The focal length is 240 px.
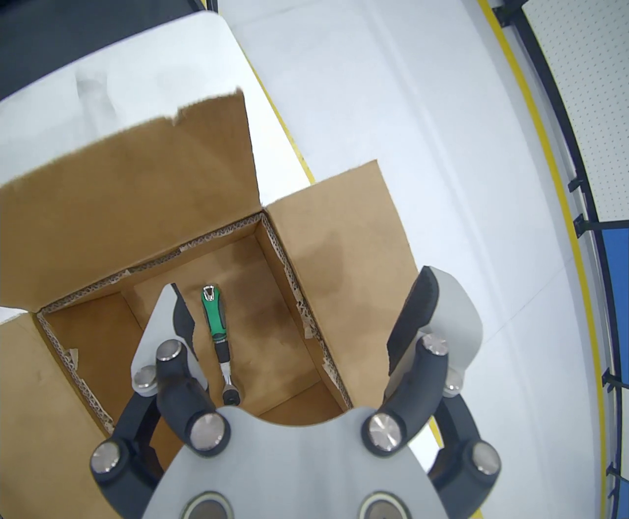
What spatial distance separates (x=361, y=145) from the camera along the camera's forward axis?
109.3 cm

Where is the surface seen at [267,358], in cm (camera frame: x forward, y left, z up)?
(39.5, 6.8, -16.3)

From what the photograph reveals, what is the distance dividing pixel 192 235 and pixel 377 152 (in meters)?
1.128

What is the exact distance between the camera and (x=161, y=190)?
15.0cm

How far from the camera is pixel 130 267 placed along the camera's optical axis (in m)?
0.212

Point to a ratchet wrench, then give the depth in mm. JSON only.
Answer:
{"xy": [218, 334], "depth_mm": 352}

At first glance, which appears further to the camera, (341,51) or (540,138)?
(540,138)

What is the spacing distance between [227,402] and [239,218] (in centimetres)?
29.9

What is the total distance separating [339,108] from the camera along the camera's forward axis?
105.1cm

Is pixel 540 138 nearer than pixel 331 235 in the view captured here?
No

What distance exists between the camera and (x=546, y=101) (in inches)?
54.75

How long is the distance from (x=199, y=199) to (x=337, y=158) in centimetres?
100.1

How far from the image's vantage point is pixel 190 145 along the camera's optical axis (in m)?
0.131

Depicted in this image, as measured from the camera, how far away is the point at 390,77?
1.133 meters

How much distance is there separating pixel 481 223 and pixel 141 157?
1654 mm

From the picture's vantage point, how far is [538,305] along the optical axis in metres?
1.502

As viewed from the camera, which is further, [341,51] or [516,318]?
[516,318]

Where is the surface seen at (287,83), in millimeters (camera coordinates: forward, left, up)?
(987, 91, 769)
